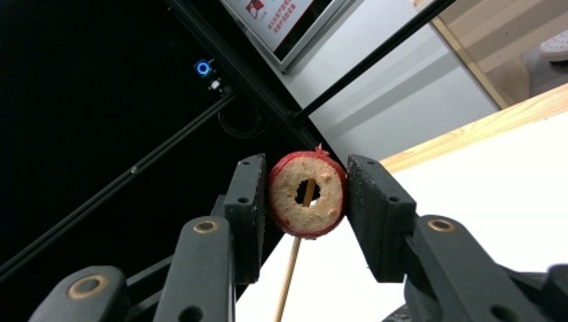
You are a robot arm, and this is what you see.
(1) Which one is closer up, the point at x=529, y=238 or the point at x=138, y=171?
Solution: the point at x=529, y=238
(2) What's the range from the camera to the point at x=327, y=61? Use inches.
Solution: about 57.4 inches
(3) I need to know: is the point at x=492, y=242 nearer the camera than the point at x=332, y=73 is? True or false?
Solution: true
(4) How far is the point at x=249, y=110 from me, looking through this camera? Use inches.
Solution: about 58.6 inches
(5) How far is the point at x=308, y=250 from where the picture was taken? Use inches.
Solution: about 17.2 inches
